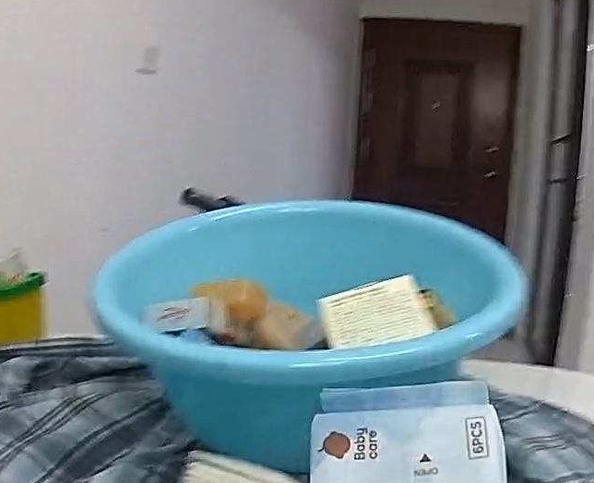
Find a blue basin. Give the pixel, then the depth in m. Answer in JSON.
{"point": [255, 409], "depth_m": 0.313}
